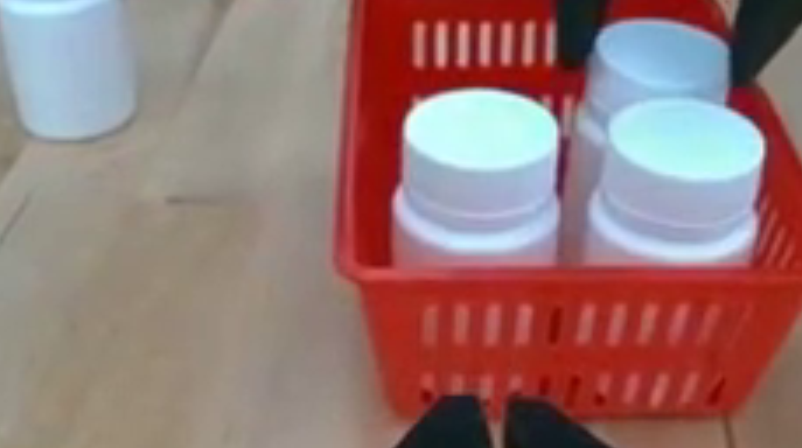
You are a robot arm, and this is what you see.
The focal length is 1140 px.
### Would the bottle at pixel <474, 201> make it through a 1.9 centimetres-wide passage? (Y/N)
N

